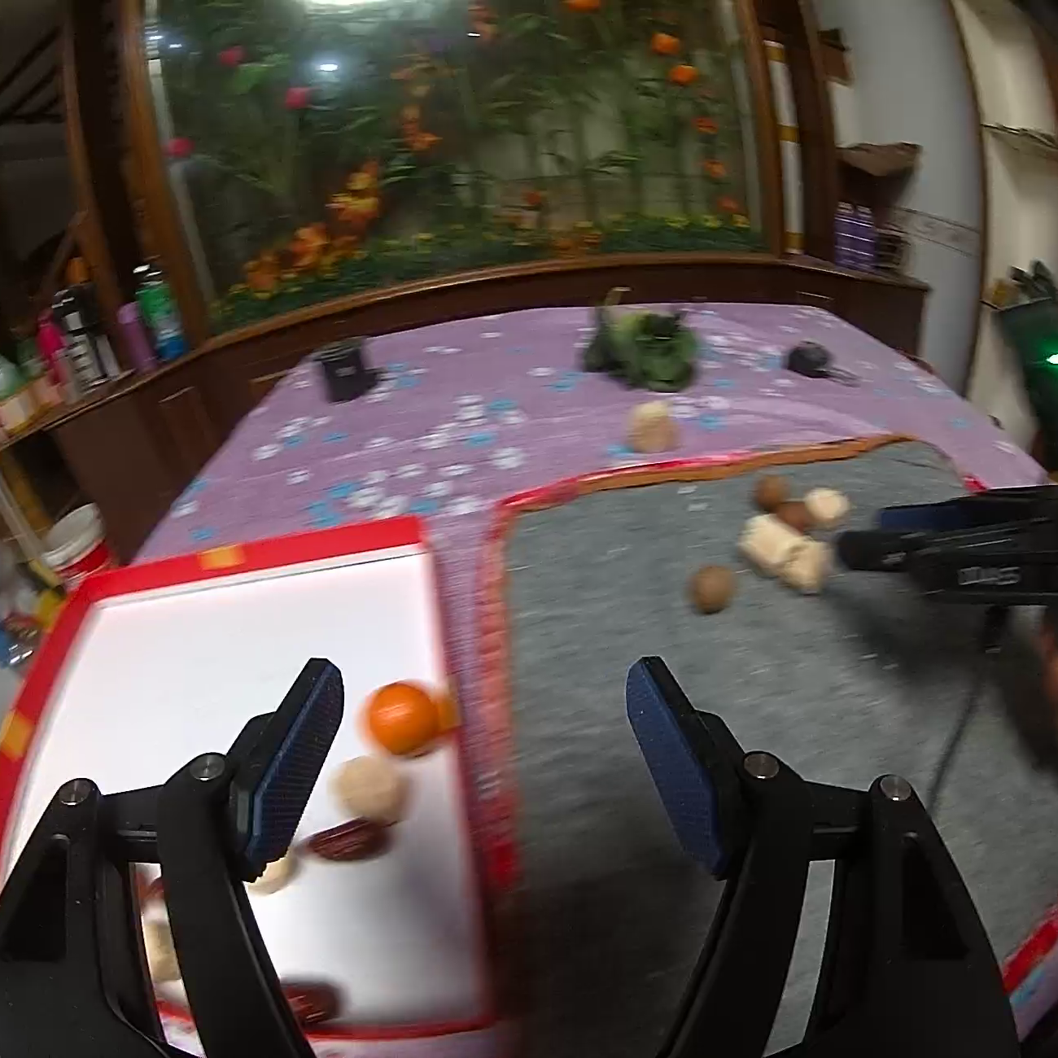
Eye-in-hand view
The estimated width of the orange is 30 mm.
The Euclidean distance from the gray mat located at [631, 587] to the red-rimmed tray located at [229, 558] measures 244 mm.
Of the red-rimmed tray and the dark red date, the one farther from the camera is the red-rimmed tray.
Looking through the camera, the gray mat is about 253 mm away.
